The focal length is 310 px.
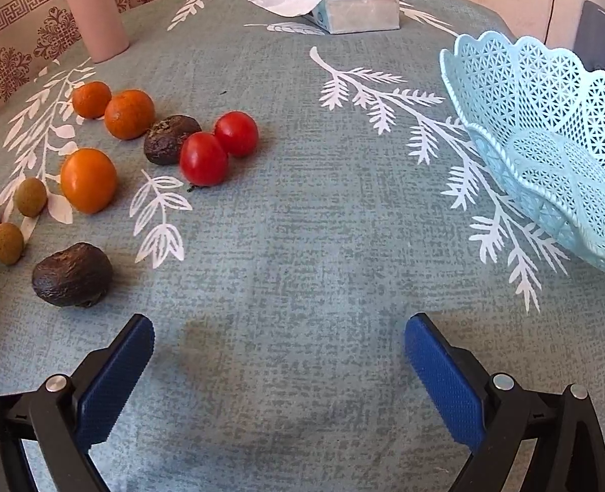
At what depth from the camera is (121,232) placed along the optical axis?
0.15 metres

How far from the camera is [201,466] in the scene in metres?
0.09

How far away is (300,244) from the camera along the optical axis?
0.14 meters

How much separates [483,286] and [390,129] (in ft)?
0.38

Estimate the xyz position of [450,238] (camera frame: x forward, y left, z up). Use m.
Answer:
(0.141, -0.072, 0.003)

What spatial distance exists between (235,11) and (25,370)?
47.7 centimetres

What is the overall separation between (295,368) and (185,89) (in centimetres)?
24.0

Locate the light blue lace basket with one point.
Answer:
[583,162]

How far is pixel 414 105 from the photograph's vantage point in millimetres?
202

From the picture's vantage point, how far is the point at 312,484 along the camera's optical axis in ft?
0.28

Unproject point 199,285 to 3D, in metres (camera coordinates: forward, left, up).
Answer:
(0.134, 0.046, -0.018)

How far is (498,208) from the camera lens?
0.15 m

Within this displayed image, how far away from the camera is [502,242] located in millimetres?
137

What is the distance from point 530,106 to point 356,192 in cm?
17.9

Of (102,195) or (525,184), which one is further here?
(102,195)

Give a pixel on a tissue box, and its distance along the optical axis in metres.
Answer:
(356, 8), 0.257 metres

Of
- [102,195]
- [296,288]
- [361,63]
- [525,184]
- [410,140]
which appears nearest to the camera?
[525,184]

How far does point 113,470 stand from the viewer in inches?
3.24

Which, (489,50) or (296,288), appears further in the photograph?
(489,50)
